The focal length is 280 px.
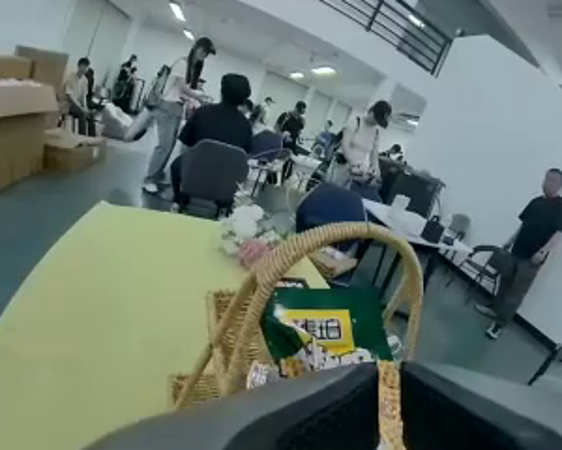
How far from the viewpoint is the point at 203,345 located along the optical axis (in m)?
0.487

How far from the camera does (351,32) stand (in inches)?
144.53

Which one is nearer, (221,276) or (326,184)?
(221,276)

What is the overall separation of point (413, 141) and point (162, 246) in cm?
461.6

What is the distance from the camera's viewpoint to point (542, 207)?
2023 mm

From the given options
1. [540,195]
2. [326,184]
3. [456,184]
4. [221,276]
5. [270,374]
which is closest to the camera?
[270,374]

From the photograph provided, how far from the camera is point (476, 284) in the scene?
9.476 feet

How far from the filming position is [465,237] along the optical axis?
3143mm

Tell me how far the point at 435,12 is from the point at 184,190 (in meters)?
5.394

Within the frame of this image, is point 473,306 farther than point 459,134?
No

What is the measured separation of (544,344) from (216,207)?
11.881 ft

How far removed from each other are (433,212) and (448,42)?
10.576ft

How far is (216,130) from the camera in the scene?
2.001m

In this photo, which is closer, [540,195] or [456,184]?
[540,195]

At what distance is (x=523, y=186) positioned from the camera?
97.19 inches

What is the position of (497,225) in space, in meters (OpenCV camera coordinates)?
(2.572, 0.001, 2.744)

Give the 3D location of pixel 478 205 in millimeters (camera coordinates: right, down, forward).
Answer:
(2494, -275, 3025)

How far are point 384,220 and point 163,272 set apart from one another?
1.308m

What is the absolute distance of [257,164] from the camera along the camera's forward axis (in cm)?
327.2

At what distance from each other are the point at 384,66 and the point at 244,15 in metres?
2.274

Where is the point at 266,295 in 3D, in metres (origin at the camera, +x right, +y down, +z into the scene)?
(-0.009, 0.040, 0.166)

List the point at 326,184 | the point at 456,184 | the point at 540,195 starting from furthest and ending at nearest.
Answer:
the point at 456,184 > the point at 540,195 > the point at 326,184

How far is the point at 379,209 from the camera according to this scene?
6.087ft
